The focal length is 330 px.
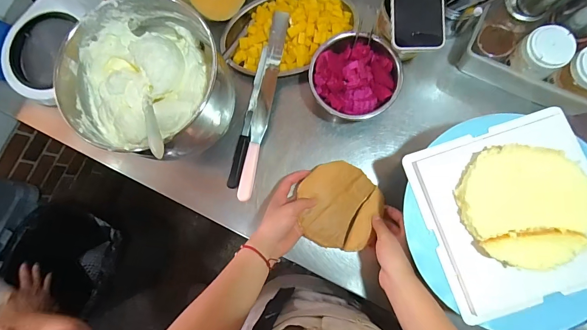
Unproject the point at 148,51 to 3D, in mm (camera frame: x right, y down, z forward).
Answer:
(-225, -176, 517)

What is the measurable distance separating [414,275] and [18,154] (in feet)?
3.462

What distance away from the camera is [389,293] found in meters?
0.481

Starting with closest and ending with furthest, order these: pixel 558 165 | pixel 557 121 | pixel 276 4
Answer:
pixel 558 165
pixel 557 121
pixel 276 4

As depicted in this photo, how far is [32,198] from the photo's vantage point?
102.9 centimetres

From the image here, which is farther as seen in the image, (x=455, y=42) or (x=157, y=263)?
(x=157, y=263)

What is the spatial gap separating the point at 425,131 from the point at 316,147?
207mm

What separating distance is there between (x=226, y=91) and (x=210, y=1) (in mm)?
219

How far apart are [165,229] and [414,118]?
1123 mm

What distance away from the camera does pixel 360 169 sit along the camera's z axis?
615 millimetres

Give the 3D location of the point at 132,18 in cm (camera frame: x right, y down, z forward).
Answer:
(-25.1, -23.0, 52.0)

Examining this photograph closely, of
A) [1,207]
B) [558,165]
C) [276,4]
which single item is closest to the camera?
[558,165]

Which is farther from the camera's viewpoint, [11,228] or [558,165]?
[11,228]

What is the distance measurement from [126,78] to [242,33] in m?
0.242

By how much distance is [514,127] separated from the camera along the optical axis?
0.468m

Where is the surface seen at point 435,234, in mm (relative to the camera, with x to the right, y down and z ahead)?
(198, 96, 468)

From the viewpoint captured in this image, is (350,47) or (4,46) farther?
(4,46)

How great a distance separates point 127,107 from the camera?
0.521 metres

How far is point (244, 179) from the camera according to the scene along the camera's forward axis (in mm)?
623

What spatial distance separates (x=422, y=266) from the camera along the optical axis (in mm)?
467

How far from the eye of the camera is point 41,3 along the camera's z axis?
2.289ft

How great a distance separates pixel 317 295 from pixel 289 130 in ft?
1.053

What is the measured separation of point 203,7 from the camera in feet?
2.009
